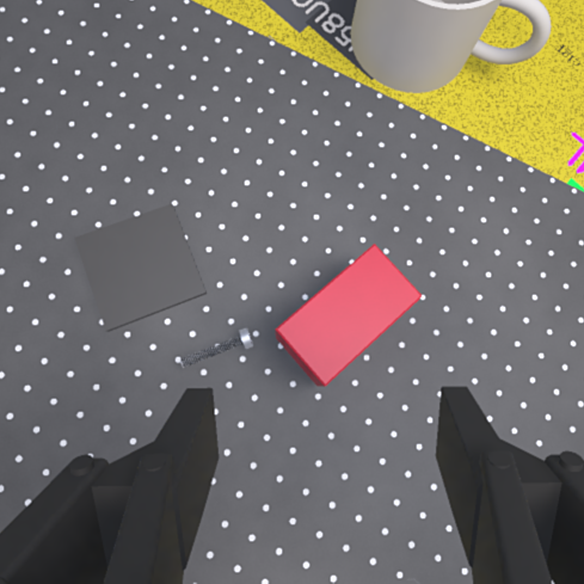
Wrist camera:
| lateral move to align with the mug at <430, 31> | 6 cm to the right |
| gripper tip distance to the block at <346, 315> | 11 cm |
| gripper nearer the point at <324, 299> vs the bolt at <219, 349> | The point at <324, 299> |
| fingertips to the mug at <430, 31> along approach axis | 19 cm |
